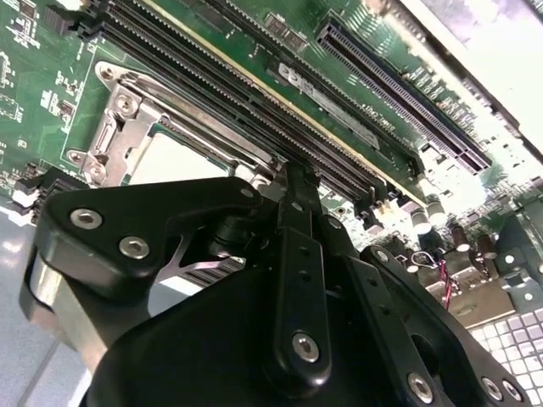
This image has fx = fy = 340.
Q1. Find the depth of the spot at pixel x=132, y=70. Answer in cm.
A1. 13.6 cm

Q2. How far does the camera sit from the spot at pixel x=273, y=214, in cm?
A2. 11.6 cm

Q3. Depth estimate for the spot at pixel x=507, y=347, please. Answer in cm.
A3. 15.8 cm

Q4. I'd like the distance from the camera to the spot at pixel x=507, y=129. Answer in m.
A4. 0.063 m

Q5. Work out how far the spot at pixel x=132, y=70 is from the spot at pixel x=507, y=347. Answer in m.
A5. 0.210 m

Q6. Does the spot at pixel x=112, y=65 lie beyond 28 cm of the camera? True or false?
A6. False

